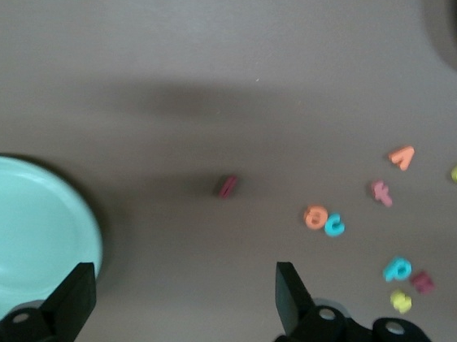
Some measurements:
1. Quick one: fingertip distance to the pale mint-green plate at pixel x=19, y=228? No need to be exact.
roughly 26 cm
